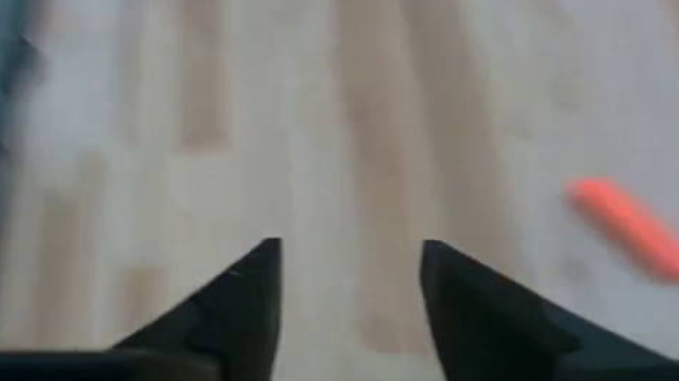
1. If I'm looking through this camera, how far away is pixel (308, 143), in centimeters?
The depth is 29.7 centimeters.
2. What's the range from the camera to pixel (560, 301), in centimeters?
Depth: 22.0 centimeters.
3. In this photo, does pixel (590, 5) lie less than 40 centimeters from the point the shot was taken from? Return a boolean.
true
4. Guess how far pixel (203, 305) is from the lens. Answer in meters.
Roughly 0.070 meters.
